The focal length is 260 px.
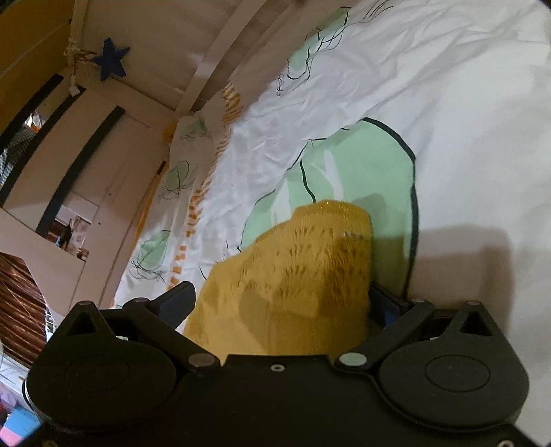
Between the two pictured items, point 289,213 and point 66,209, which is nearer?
point 289,213

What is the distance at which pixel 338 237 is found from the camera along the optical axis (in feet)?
0.41

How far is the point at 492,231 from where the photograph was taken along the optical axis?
2.99 inches

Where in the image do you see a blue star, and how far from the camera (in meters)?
(112, 60), 0.809 meters

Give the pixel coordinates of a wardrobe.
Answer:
(86,155)

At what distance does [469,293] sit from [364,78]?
218mm

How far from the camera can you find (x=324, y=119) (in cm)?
25.6

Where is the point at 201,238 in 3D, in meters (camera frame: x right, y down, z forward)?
(-0.133, 0.021, 0.432)

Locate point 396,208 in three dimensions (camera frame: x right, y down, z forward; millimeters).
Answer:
(62, -9, 127)

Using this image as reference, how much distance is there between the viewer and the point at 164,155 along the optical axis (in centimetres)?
103.5

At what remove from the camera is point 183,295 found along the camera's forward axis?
0.11 metres

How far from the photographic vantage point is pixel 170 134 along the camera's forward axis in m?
1.01

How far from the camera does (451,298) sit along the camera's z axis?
0.272ft

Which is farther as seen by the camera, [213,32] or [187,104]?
[187,104]

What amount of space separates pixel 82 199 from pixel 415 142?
1094 mm

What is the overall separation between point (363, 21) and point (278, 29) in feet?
1.61

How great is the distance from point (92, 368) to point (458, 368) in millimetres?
89

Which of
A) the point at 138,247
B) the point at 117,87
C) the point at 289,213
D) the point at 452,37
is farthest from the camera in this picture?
the point at 117,87

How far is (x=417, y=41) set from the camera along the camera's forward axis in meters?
0.15
